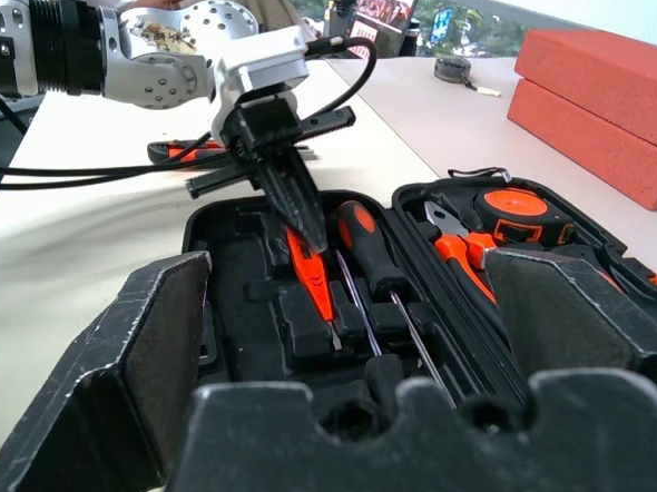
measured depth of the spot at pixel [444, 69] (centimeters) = 67.2
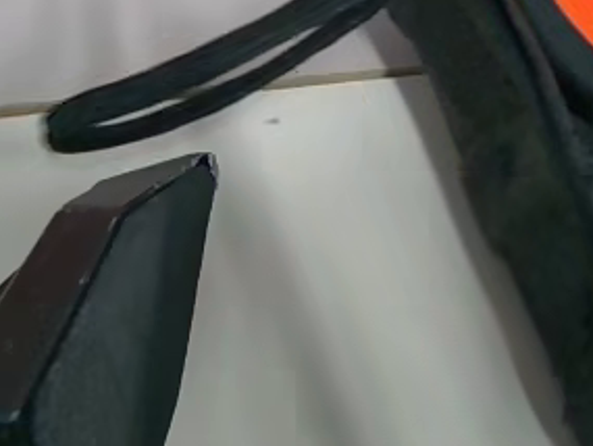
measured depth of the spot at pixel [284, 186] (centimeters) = 13.4
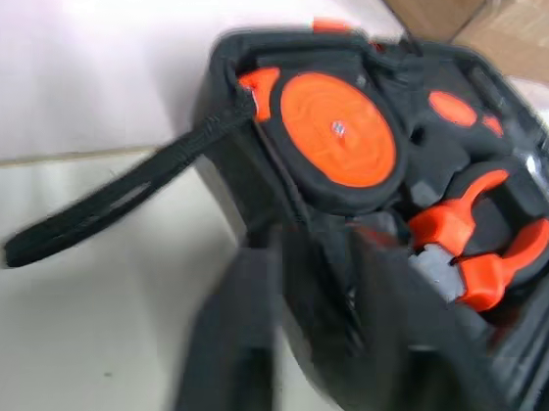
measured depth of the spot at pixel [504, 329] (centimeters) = 13.1
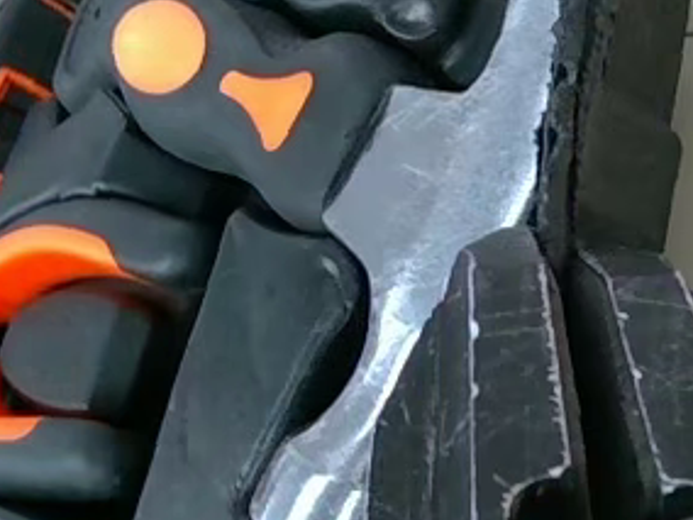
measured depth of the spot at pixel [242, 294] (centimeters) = 14.2
